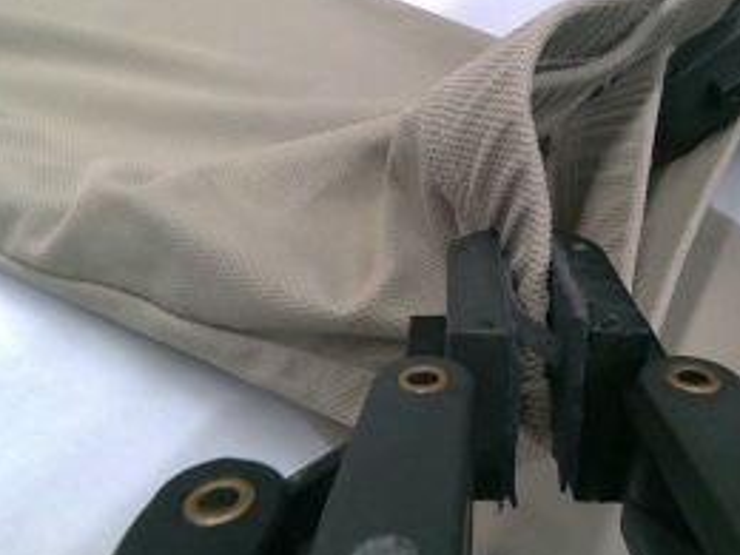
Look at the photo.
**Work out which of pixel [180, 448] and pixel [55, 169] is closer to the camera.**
Pixel [180, 448]

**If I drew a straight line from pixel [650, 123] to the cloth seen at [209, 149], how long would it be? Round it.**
5 inches

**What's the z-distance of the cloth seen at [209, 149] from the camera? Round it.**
7 inches

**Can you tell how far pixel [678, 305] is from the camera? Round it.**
7 inches

